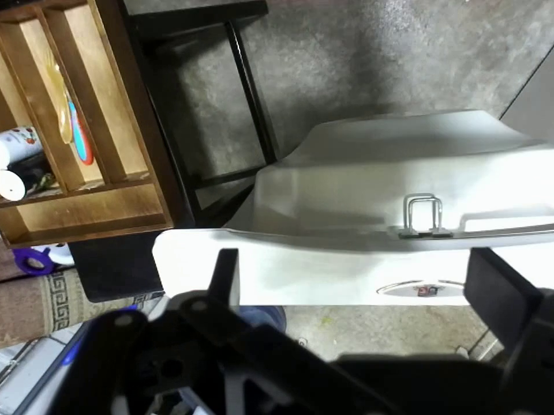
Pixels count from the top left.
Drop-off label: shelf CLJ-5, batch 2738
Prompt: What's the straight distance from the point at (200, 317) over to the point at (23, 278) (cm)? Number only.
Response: 130.8

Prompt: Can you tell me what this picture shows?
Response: A view past dark gripper parts shows a large white object with a metal latch above a concrete floor, next to a divided wooden tray holding a few items, including one with a blue and red handle.

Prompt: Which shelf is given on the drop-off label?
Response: The label gives shelf CLJ-5.

